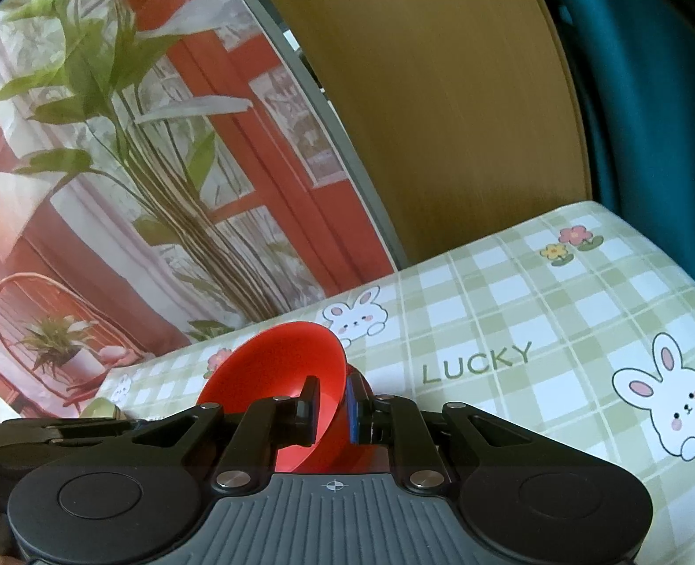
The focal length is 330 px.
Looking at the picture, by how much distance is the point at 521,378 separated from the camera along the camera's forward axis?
21.9 centimetres

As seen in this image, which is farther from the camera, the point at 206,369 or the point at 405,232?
the point at 405,232

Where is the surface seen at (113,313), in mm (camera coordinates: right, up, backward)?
(-437, -51, -503)

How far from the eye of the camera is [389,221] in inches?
17.59

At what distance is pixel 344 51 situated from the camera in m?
0.341

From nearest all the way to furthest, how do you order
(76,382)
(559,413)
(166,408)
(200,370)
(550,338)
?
(559,413)
(550,338)
(166,408)
(200,370)
(76,382)

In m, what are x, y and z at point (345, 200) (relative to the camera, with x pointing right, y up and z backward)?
(-0.001, 0.099, -0.391)

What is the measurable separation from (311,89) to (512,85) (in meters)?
0.241

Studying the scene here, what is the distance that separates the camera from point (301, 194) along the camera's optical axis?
0.389 metres

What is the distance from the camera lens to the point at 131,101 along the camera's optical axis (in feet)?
0.964

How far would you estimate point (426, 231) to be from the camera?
47.8cm

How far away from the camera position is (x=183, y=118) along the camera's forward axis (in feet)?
1.055

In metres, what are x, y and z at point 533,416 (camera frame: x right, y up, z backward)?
(0.132, -0.091, -0.191)

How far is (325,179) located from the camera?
0.377 m

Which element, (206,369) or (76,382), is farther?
(76,382)

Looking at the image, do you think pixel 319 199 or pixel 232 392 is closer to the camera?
pixel 232 392

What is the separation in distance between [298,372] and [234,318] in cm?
35.3

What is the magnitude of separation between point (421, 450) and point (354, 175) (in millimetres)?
353

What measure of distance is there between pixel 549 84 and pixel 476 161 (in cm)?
15.1

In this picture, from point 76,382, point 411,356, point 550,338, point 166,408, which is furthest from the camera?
point 76,382

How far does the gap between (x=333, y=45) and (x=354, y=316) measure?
34.1 centimetres

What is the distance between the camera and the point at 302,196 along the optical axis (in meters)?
0.391

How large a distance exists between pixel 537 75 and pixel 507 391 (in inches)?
14.00
